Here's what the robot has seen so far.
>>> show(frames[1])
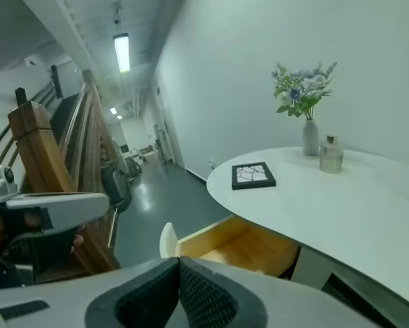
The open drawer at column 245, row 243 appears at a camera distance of 47.3 cm.
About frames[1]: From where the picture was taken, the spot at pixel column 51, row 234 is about 7.8 cm away.
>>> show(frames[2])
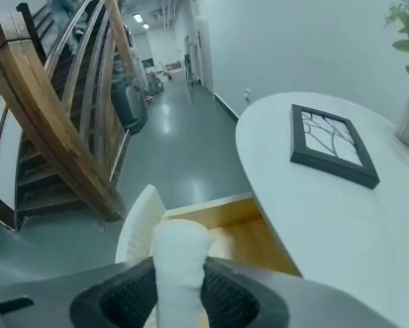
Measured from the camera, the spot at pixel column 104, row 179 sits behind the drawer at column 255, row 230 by 44.6 cm.
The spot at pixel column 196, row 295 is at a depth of 8.2 cm.
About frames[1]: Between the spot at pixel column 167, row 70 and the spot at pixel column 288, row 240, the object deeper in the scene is the spot at pixel column 167, row 70.
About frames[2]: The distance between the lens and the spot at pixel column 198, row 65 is 288.6 cm.
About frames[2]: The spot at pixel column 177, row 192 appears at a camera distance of 106.4 cm.
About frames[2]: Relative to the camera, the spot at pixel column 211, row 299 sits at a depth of 7.3 cm.
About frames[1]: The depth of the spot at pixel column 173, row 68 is 182.9 cm.
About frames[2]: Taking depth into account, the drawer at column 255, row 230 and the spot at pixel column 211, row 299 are 28.8 cm apart.
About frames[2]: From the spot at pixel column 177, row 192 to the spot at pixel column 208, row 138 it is 72.1 cm.
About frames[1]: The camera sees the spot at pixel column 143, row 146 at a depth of 422.9 cm.
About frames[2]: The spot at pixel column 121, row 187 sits 112.8 cm from the camera.
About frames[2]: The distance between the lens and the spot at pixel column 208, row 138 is 155.4 cm.
